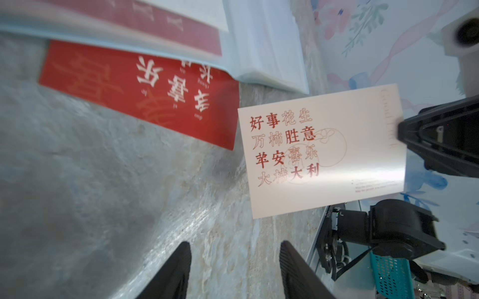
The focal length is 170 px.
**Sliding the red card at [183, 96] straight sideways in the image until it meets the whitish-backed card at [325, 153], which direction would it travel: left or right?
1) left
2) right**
2

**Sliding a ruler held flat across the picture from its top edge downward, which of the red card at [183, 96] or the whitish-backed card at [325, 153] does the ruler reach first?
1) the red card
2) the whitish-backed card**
1

